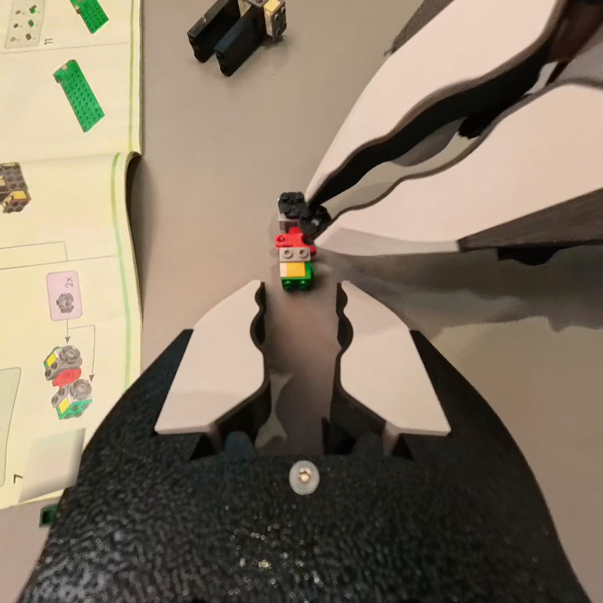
Kindly provide the distance between the point at <459, 132> and the point at <475, 545>.
A. 13 centimeters
B. 25 centimeters
Answer: A.
Which is at less depth: the point at <293, 426> or the point at <459, 132>?
A. the point at <459, 132>
B. the point at <293, 426>
Answer: A.
Can you tell if the point at <404, 486> is more than 10 centimeters away from the camera?
A. No
B. Yes
Answer: A.
